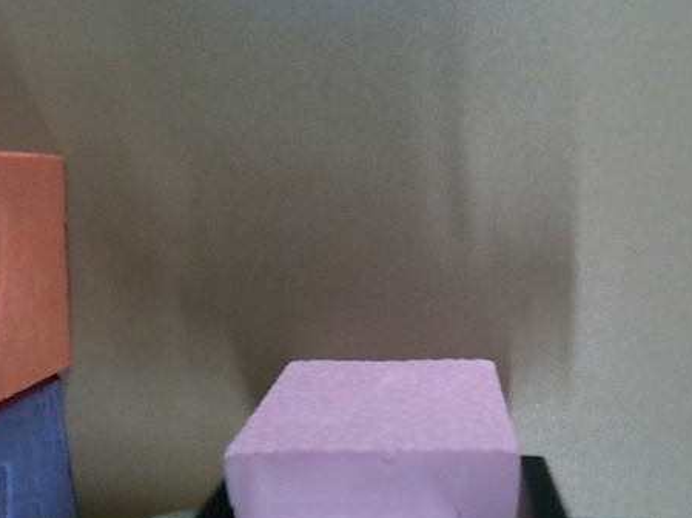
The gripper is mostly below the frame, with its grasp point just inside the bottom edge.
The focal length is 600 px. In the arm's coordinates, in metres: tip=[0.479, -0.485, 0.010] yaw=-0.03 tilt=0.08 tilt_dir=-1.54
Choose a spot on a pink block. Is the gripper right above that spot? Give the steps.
Pink block: at (373, 501)
Where the gripper would land: (394, 501)
Error right in the image: about -0.001 m
Error up in the image: about 0.024 m
Image right, in the arm's axes = (cos(yaw), sin(yaw)) = (cos(-0.03), sin(-0.03)) = (1.000, -0.030)
Image up, in the arm's axes = (-sin(yaw), cos(yaw)) = (0.030, 1.000)
Move = error right * image right + error up * image up = -0.001 * (1.000, -0.030) + 0.024 * (0.030, 1.000) = (0.000, 0.024) m
New position = tip + move = (0.479, -0.485) + (0.000, 0.024) = (0.479, -0.461) m
Length of the move = sqrt(0.000^2 + 0.024^2) = 0.024 m
Lined up (within 0.02 m)? 0.024 >= 0.02, so no
